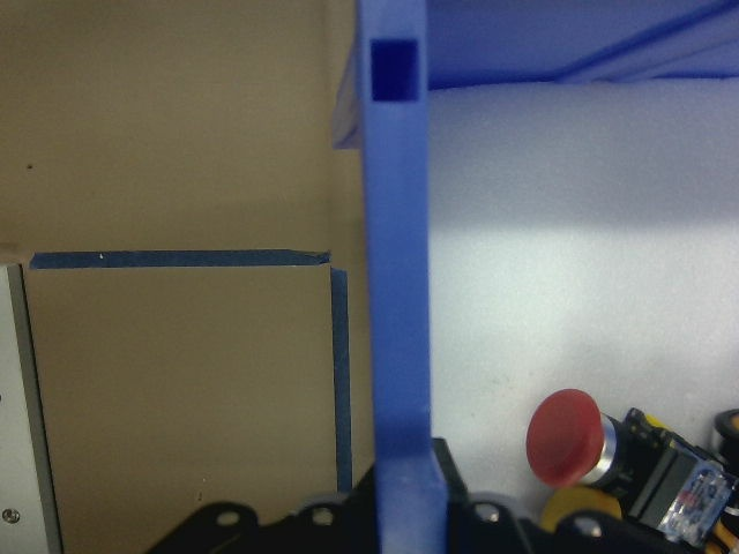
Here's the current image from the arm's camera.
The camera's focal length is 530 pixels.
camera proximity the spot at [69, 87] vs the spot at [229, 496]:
the spot at [69, 87]
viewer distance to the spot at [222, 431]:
34.6 centimetres
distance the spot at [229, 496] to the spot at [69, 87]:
27.2 centimetres
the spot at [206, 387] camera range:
34.0 centimetres
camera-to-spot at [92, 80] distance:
30.7 centimetres
